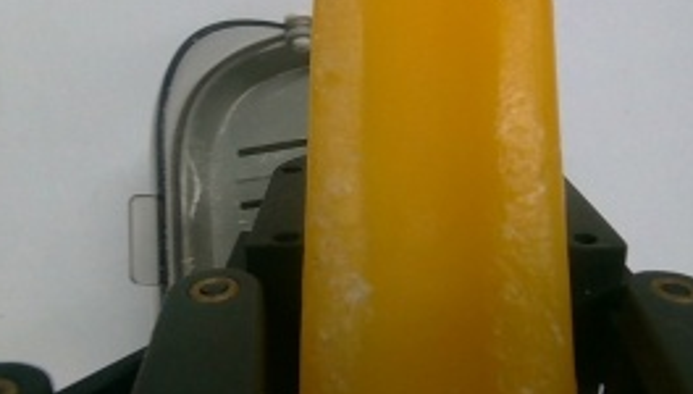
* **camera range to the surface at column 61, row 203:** 19.3 cm
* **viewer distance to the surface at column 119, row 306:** 18.4 cm
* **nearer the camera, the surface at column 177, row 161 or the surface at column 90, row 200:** The surface at column 177, row 161
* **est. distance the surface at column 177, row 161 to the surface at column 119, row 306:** 5.6 cm
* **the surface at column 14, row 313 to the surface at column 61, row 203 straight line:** 3.7 cm
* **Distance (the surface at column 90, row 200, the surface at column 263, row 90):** 7.1 cm
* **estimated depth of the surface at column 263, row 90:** 17.5 cm
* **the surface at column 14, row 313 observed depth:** 18.2 cm
